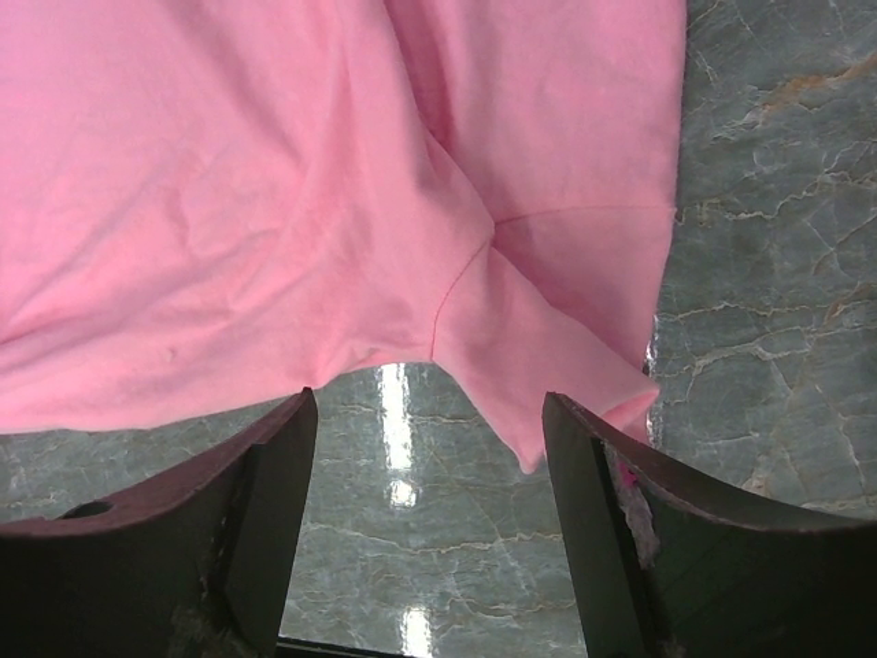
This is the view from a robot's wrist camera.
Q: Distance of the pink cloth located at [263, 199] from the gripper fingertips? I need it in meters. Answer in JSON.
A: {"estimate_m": 0.169}
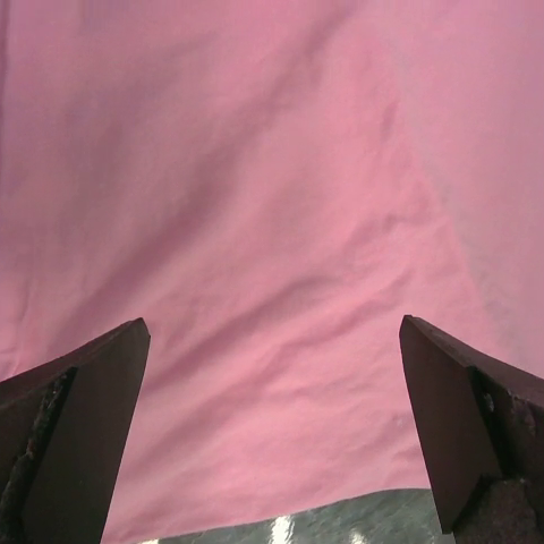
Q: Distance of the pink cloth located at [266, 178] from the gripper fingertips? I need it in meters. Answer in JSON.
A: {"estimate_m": 0.100}
